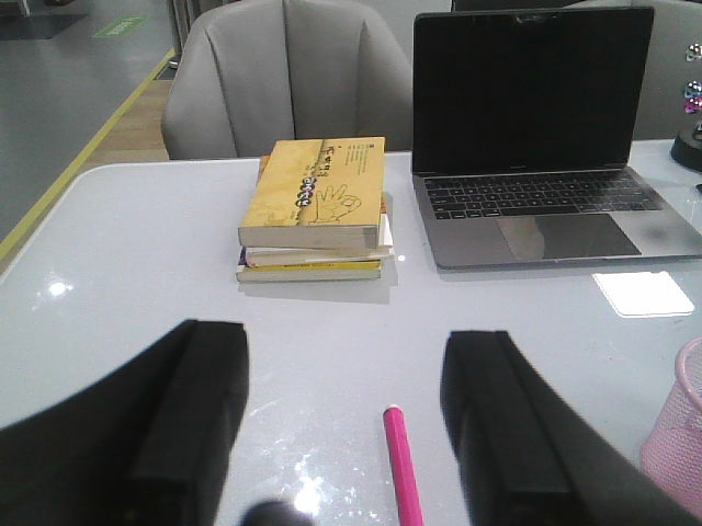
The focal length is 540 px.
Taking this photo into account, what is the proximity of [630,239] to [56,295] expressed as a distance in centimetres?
62.5

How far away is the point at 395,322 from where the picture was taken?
1.710 feet

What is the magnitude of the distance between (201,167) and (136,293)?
28.4 centimetres

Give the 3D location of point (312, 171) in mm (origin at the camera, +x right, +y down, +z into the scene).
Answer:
(-48, -81, 645)

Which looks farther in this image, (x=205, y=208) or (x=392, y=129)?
(x=392, y=129)

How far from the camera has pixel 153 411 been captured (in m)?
0.08

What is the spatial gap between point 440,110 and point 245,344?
649mm

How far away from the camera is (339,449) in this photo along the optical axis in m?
0.41

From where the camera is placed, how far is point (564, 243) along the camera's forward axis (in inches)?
23.77

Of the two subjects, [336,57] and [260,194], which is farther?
[336,57]

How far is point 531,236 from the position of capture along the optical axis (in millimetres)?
619

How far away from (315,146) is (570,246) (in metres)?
0.33

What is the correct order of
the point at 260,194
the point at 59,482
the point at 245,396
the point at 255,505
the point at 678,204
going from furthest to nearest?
the point at 678,204 > the point at 260,194 > the point at 255,505 > the point at 245,396 > the point at 59,482

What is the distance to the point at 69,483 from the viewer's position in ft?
0.20

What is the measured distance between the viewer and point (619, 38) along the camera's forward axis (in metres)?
0.68

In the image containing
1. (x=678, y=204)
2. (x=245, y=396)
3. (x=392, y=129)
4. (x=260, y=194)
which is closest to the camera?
(x=245, y=396)

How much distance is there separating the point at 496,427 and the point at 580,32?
0.71 metres

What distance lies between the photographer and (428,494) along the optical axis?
1.244ft

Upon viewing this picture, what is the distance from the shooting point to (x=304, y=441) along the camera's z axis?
0.42 meters

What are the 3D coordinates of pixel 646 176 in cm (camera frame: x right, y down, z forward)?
(40.5, -8.5, 74.6)

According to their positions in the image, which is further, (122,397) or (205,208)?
(205,208)

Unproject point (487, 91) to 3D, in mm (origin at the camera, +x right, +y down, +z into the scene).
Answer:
(177, -192, 705)
